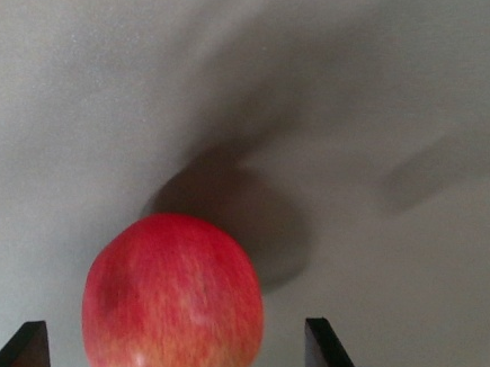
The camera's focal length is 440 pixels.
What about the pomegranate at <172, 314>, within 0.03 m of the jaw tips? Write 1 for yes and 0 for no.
1
